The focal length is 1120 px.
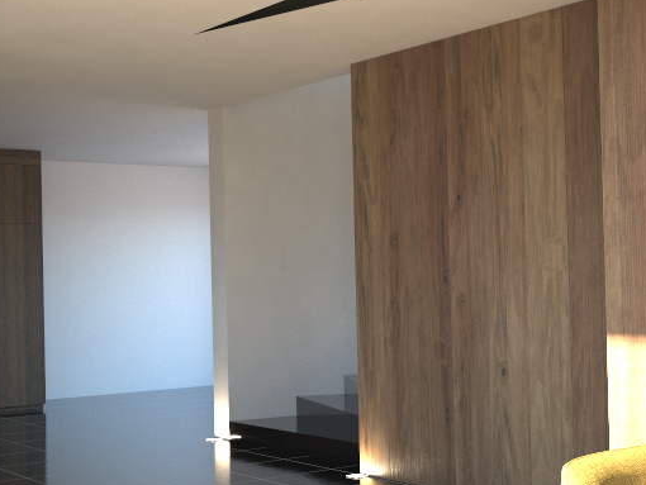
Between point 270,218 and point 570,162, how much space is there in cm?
379

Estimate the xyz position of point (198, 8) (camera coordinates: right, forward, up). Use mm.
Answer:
(-643, 5798, 1206)

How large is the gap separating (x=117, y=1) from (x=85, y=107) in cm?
341

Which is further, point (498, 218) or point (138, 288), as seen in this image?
point (138, 288)

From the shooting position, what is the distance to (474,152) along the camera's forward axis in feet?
21.3

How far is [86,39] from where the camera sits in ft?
21.2

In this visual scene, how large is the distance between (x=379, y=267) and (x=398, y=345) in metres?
0.52

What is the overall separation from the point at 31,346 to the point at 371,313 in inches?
216

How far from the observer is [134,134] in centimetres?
1066

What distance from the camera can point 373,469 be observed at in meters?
7.22

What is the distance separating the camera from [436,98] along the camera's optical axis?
674cm

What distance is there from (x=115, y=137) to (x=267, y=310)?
2712mm

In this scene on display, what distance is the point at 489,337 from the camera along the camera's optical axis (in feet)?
20.9

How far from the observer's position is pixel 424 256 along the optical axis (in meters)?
6.82

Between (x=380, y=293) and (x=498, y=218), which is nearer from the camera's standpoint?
(x=498, y=218)

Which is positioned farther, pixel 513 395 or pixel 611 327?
pixel 513 395

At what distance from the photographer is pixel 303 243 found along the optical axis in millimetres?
9390

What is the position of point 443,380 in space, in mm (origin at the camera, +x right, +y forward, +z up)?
(719, 6684, -823)

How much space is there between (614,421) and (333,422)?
3.98 meters

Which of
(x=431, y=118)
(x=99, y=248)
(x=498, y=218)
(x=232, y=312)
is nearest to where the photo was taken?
(x=498, y=218)

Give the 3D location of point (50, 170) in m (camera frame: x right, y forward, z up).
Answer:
(-3.09, 12.70, 0.82)

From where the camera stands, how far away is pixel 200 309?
543 inches

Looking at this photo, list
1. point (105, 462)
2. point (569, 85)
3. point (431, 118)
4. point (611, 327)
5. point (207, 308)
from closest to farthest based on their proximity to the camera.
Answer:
1. point (611, 327)
2. point (569, 85)
3. point (431, 118)
4. point (105, 462)
5. point (207, 308)
